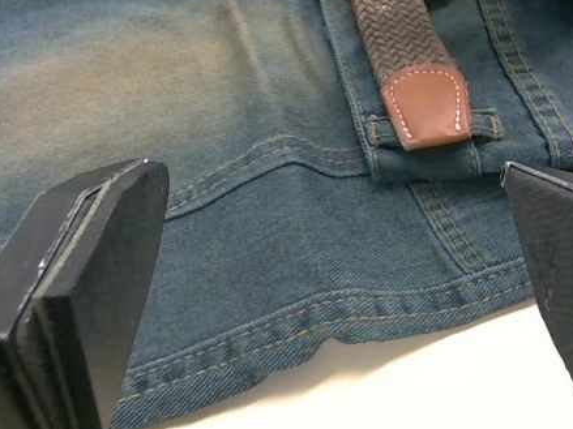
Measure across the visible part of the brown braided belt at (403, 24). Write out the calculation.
Real size ≈ 2.9 cm
Edge pixels: (363, 39), (427, 16)
Apparent size = √((427 − 363)² + (39 − 16)²) = 68 px
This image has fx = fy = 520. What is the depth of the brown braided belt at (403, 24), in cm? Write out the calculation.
Distance = focal length × real size ÷ apparent size = 520 × 2.9 ÷ 68 = 22.2 cm
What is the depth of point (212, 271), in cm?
19.2
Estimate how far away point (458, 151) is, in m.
0.20
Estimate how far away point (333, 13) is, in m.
0.24
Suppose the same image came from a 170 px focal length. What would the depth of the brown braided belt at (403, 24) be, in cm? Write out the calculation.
Distance = focal length × real size ÷ apparent size = 170 × 2.9 ÷ 68 = 7.2 cm
